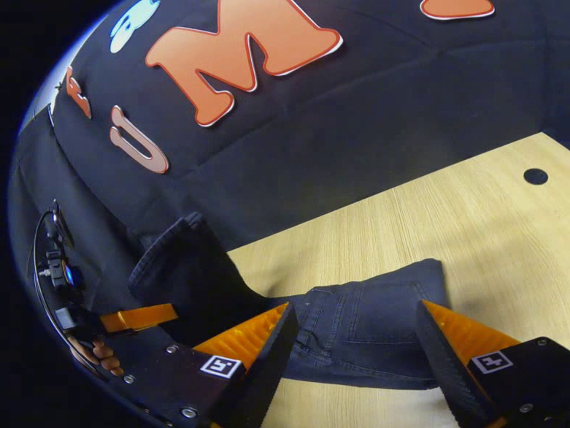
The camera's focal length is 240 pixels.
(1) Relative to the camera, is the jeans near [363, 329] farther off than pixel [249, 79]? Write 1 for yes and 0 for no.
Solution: 0
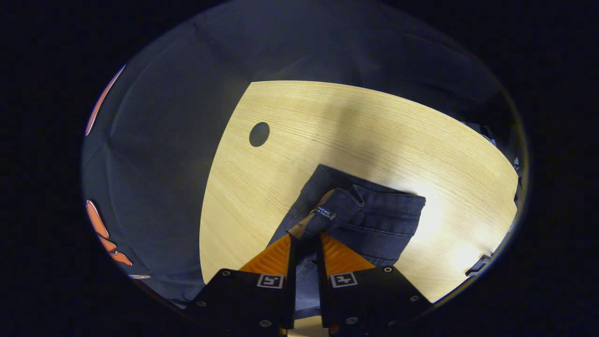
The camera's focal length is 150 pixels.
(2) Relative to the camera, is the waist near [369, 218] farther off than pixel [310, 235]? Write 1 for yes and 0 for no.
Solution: 1
